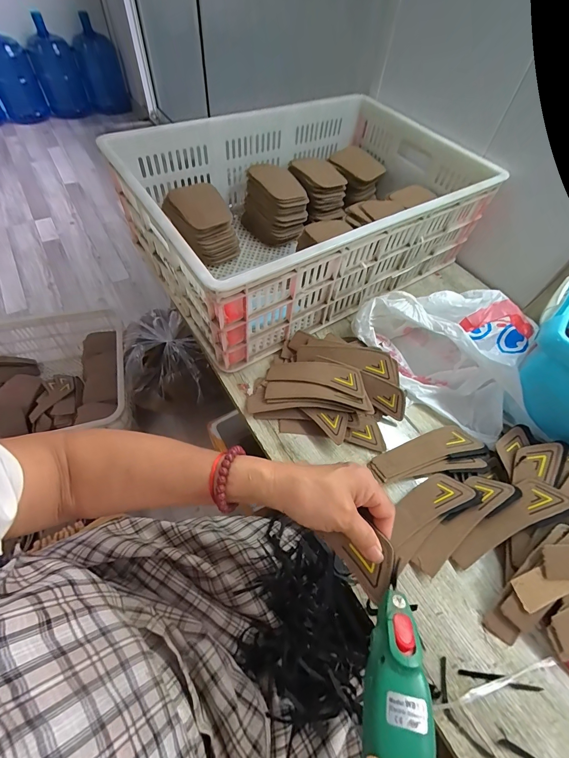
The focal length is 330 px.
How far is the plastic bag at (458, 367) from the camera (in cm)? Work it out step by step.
Opposite edges: (352, 332), (537, 332)
Real size ≈ 30.2 cm
Size in pixels = 537 - 352 = 185 px
Depth = focal length × real size / size in pixels = 330 × 30.2 / 185 = 53.9 cm
